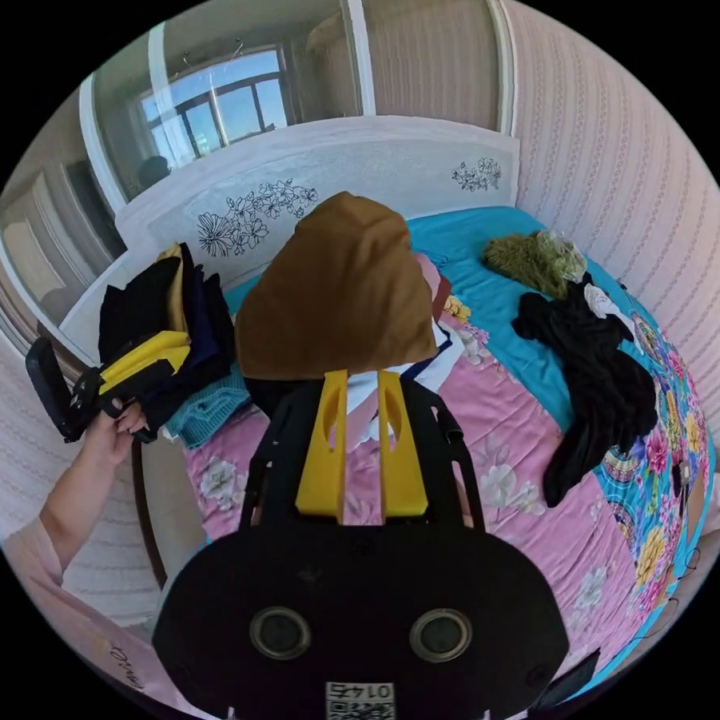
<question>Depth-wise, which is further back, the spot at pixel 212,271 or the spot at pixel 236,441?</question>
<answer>the spot at pixel 212,271</answer>
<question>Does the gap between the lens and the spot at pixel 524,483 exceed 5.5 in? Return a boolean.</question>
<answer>true</answer>
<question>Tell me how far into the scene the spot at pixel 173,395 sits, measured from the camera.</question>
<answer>13.3 in</answer>
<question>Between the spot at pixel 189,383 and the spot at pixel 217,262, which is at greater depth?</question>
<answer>the spot at pixel 217,262</answer>
